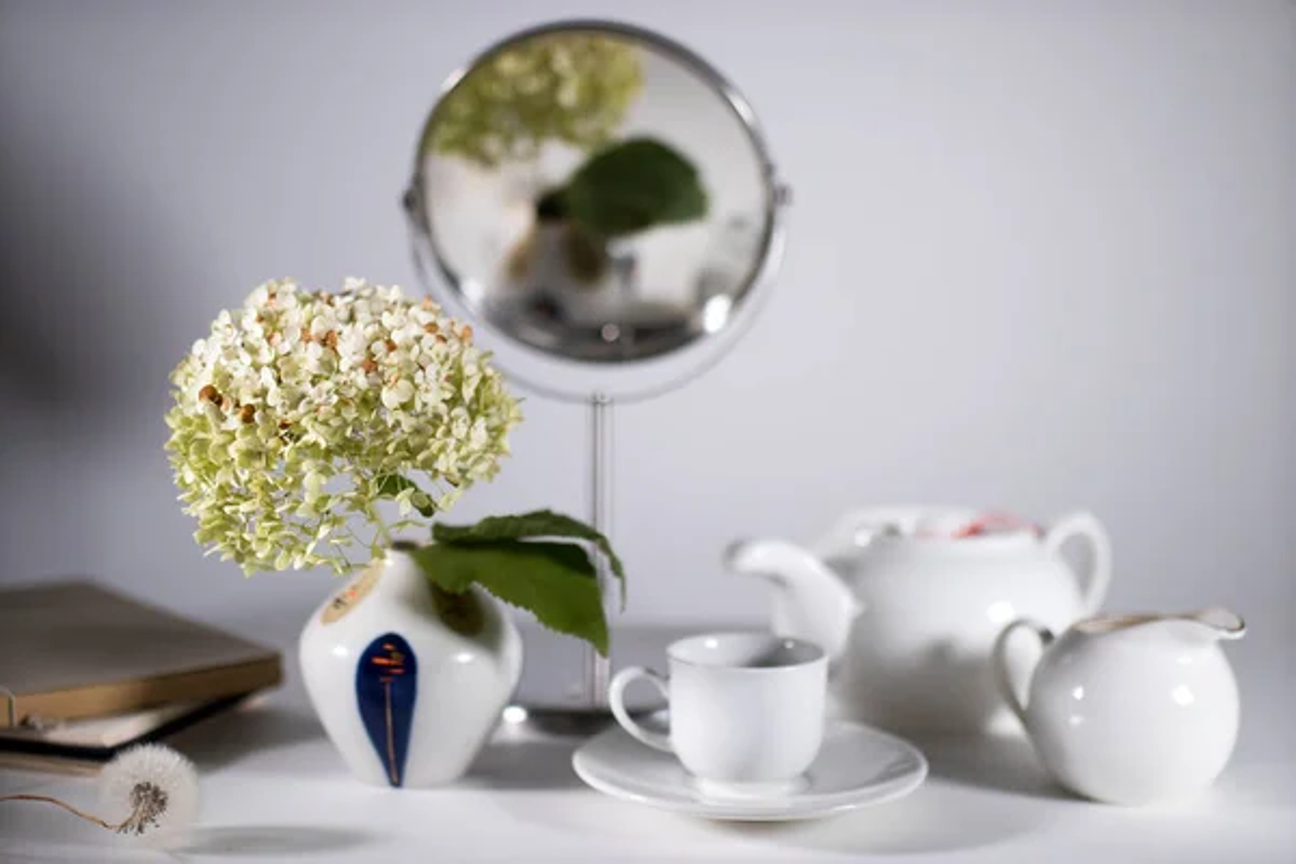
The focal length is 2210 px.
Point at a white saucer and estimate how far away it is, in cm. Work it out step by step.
Position in the image: (815, 798)
Edge pixels: (582, 776), (923, 776)
Size in the image = 923 - 582 = 341 px
Physical size ≈ 15.2 cm
Distance from the camera = focal length * physical size / size in the image = 2210 * 15.2 / 341 = 98.5 cm
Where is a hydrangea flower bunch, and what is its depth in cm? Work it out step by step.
Position in the image: (331, 422)
Edge pixels: (176, 469), (495, 370)
Size in the image = sqrt((495 - 176)^2 + (469 - 370)^2) = 334 px
Physical size ≈ 14.5 cm
Distance from the camera = focal length * physical size / size in the image = 2210 * 14.5 / 334 = 95.9 cm
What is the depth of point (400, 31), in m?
1.45
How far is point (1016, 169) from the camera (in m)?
1.45
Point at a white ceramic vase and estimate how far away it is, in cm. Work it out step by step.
Position in the image: (409, 672)
Edge pixels: (372, 564), (446, 783)
Size in the image = sqrt((446 - 372)^2 + (783 - 564)^2) = 231 px
Physical size ≈ 10.5 cm
Distance from the camera = focal length * physical size / size in the image = 2210 * 10.5 / 231 = 100.5 cm
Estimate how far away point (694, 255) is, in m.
1.26
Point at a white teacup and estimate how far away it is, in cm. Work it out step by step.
Position in the image: (737, 709)
Edge pixels: (608, 694), (821, 718)
Size in the image = sqrt((821 - 608)^2 + (718 - 694)^2) = 214 px
Physical size ≈ 9.4 cm
Distance from the camera = focal length * physical size / size in the image = 2210 * 9.4 / 214 = 97.1 cm
